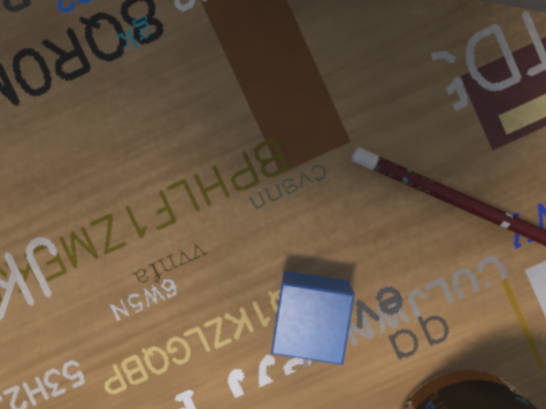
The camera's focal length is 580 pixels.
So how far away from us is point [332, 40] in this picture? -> 29 centimeters
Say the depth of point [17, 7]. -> 29 centimeters
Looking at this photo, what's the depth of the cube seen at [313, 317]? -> 26 centimeters
